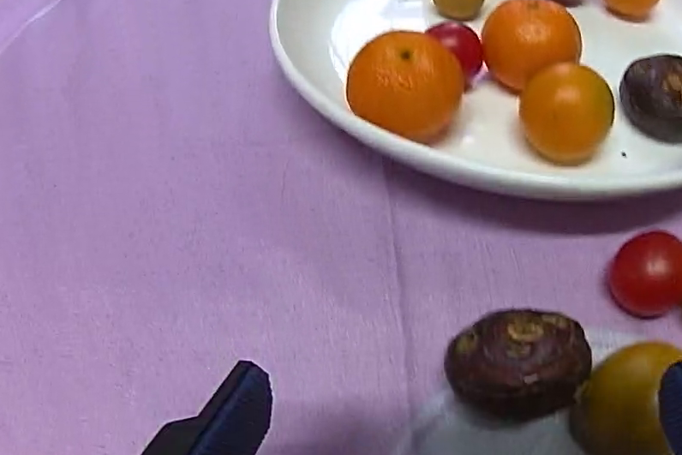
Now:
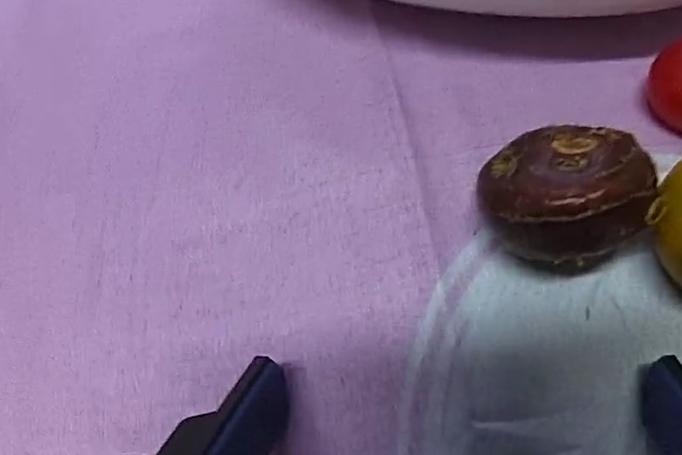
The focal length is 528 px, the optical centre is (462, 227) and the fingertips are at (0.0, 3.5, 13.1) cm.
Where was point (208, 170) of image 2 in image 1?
[228, 294]
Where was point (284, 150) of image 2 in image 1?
[294, 289]
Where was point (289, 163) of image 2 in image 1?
[297, 302]
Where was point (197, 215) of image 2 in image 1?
[216, 332]
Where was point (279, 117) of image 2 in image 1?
[292, 257]
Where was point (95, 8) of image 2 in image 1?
[135, 91]
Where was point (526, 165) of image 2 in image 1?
[483, 346]
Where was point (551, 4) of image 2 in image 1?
[539, 192]
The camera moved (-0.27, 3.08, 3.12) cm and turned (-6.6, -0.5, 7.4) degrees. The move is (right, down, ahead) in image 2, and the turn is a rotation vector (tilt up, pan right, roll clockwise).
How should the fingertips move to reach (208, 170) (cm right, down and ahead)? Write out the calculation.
In image 1: (228, 294)
Lens distortion: too large to triangulate
Depth ≈ 14.5 cm
Right of the camera ≈ -7.6 cm
Down from the camera ≈ -1.7 cm
Offset = (right, down, depth) - fingertips = (-7.6, -1.7, 14.5) - (0.0, 3.5, 13.1) = (-7.6, -5.2, 1.4) cm
Is that point where the fingertips would close? no
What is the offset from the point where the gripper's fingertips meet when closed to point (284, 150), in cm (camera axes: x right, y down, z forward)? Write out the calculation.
In image 1: (294, 289)
Lens distortion: small
Corrected for the turn = (294, 289) rotated by (6.6, 0.5, -7.4) degrees = (306, 249)
Parallax in y = 249 - 150 = 99 px
Pixels from centre = 249 - 227 = 22 px
Depth = (focal length * move down - pixels from centre * move ahead) / parallax = (528 * 3.08 - 22 * 3.12) / 99 = (1626.24 - 68.64) / 99 = 1557.6 / 99 = 15.7 cm
Right of the camera ≈ -5.6 cm
Down from the camera ≈ -2.4 cm
Offset = (right, down, depth) - fingertips = (-5.6, -2.4, 15.7) - (0.0, 3.5, 13.1) = (-5.6, -5.9, 2.6) cm
Is that point where the fingertips would close? no
